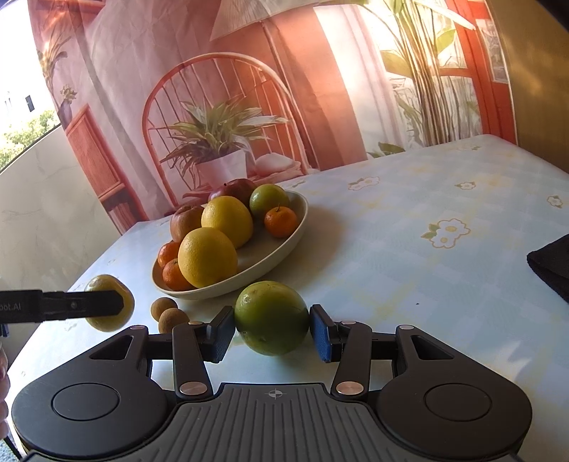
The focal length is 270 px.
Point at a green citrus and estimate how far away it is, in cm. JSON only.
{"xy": [271, 318], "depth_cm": 12.6}
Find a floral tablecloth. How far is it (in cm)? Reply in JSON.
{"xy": [426, 248], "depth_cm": 18.8}
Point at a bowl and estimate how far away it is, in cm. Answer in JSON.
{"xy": [284, 245], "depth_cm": 22.6}
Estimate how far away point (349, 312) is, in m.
0.173
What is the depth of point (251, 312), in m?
0.128
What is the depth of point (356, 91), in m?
0.445
